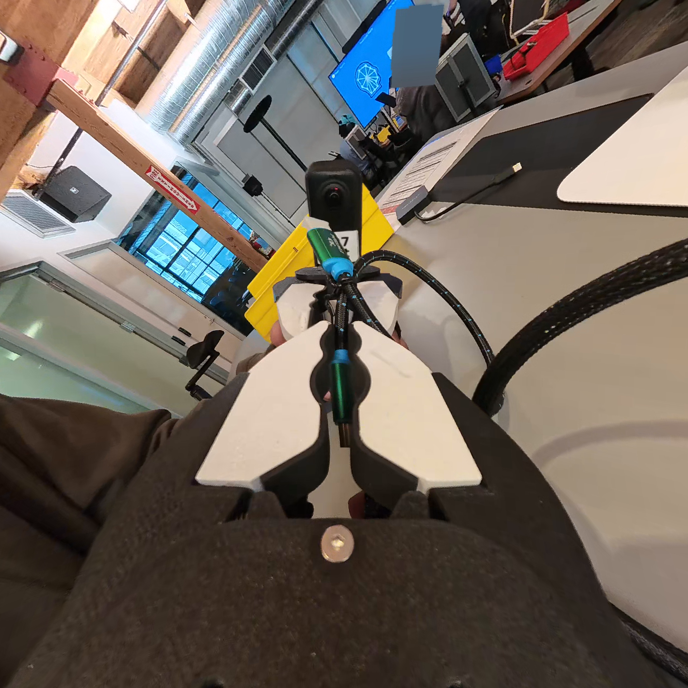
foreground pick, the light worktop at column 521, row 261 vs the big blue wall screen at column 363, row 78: light worktop
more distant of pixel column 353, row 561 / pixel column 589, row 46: pixel column 589, row 46
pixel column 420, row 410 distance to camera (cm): 8.1
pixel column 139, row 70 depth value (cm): 377.3
